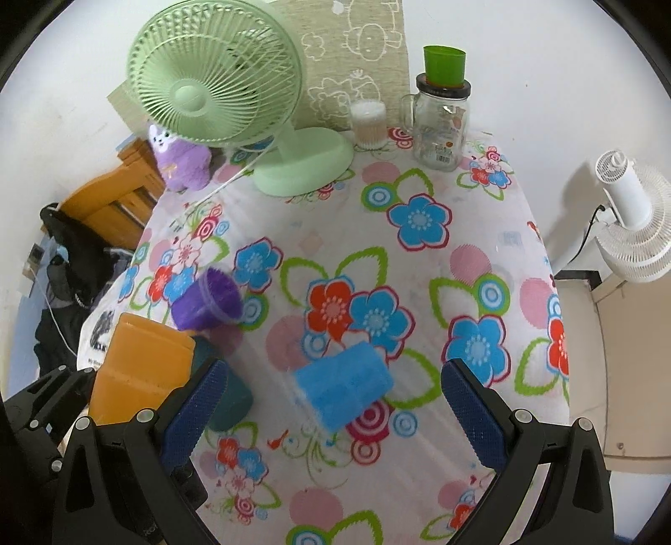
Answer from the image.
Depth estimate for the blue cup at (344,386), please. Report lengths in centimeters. 19.4 centimeters.
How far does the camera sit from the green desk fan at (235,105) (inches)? That's 7.7 inches.
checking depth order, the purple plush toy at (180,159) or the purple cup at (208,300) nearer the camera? Looks like the purple cup.
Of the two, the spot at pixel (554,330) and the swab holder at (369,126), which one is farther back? It's the swab holder at (369,126).
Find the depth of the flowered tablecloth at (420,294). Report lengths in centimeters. Close to 27.3 centimeters.
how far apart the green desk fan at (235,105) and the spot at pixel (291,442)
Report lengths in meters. Best guess: 0.349 meters.
